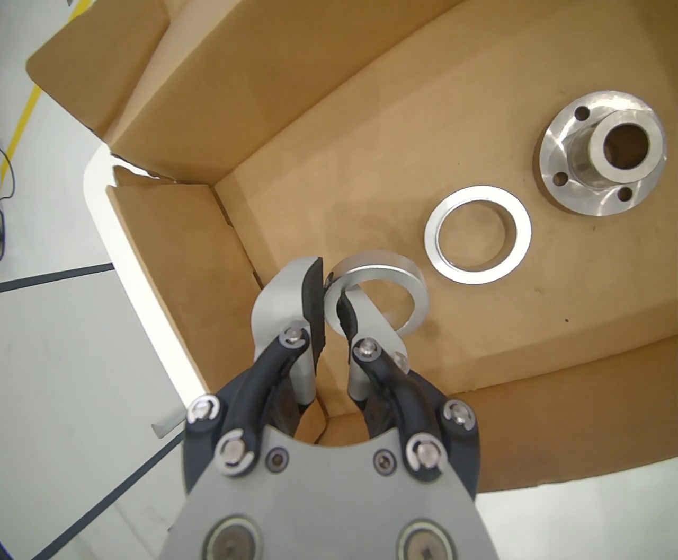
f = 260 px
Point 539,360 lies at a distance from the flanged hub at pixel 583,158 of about 10.6 cm.
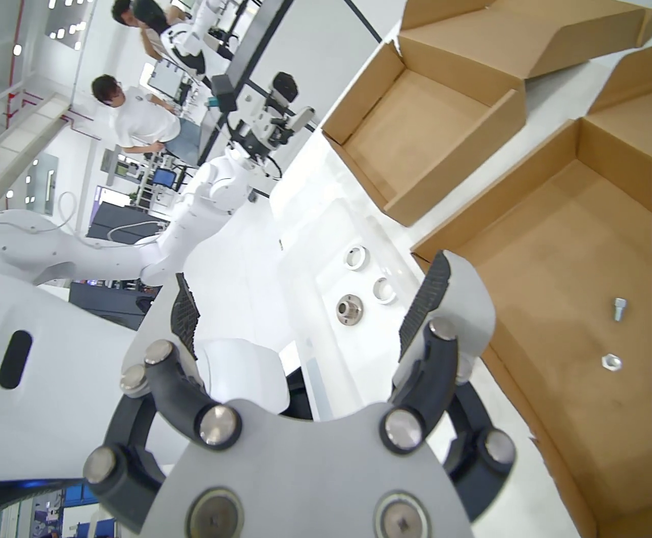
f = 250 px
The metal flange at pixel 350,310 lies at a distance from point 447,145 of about 31.4 cm.
